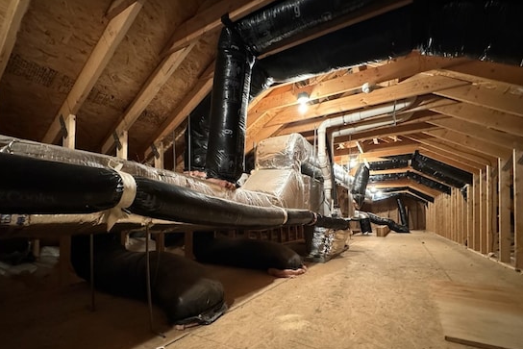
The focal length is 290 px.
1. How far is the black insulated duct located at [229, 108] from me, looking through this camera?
1.88 meters
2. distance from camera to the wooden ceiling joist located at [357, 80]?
2.58 meters
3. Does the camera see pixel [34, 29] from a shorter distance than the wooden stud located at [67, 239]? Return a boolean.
true
